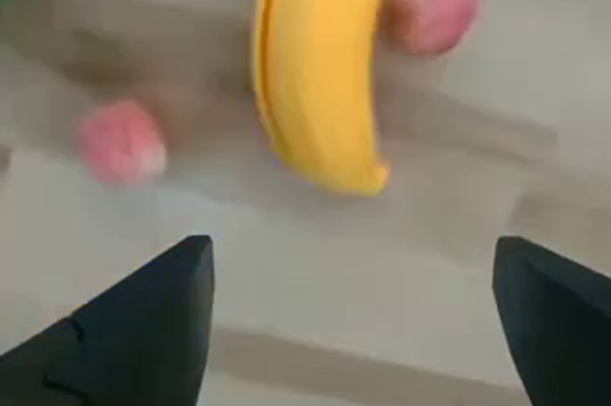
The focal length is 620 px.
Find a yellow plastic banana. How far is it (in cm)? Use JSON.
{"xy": [325, 35], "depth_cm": 17.4}
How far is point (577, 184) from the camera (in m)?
0.229
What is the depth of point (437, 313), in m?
0.232
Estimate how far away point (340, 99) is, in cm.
18.0
